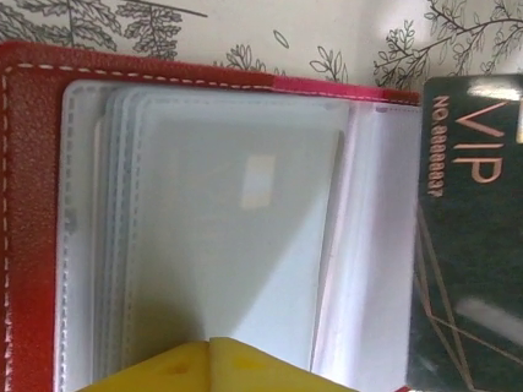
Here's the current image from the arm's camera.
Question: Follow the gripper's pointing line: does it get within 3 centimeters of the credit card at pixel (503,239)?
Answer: No.

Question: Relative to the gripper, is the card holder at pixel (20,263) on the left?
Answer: Yes.

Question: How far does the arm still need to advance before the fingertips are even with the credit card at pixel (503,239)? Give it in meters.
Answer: About 0.028 meters along the axis.

